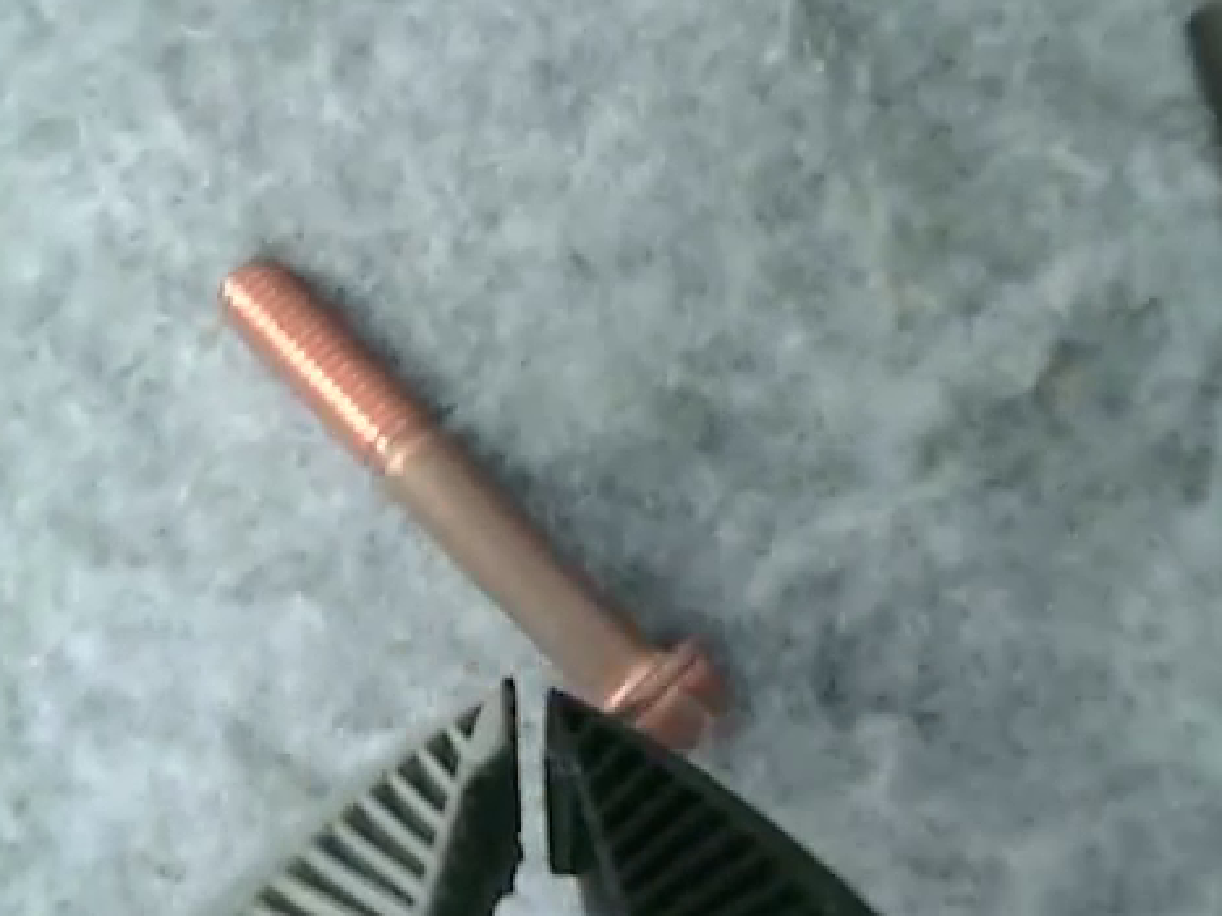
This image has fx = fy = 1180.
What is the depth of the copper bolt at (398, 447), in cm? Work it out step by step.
True size ≈ 8.7 cm
Opposite edges: (224, 285), (706, 734)
Apparent size = sqrt((706 - 224)^2 + (734 - 285)^2) = 659 px
Distance from the camera = focal length * true size / apparent size = 1180 * 8.7 / 659 = 15.6 cm
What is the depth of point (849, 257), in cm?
14.5
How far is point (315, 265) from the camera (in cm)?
16.2
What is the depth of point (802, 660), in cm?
15.1
